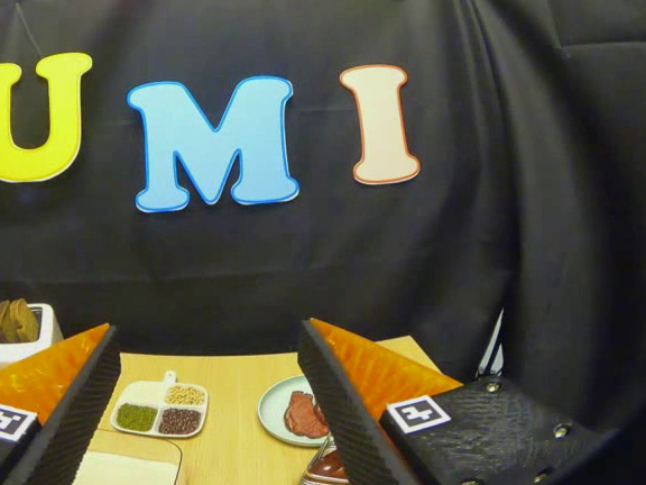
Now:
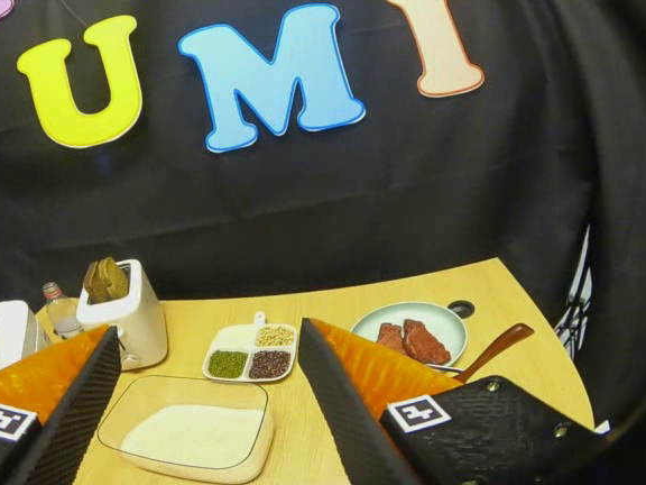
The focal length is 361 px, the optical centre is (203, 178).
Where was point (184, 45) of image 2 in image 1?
[134, 97]
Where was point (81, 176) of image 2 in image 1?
[4, 210]
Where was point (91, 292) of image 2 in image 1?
[0, 331]
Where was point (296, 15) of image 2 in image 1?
[251, 85]
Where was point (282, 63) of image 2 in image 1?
[226, 132]
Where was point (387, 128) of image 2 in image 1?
[317, 208]
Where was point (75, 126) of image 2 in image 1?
[7, 158]
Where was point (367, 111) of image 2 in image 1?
[300, 191]
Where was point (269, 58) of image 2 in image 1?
[215, 125]
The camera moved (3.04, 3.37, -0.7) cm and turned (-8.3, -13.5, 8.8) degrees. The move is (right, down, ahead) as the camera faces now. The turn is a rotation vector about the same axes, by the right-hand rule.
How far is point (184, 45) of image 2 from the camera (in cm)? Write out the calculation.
In image 1: (134, 97)
Lens distortion: too large to triangulate
Estimated depth ≈ 74.9 cm
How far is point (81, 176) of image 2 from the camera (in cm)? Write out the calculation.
In image 1: (4, 210)
Lens distortion: too large to triangulate
Estimated depth ≈ 86.8 cm
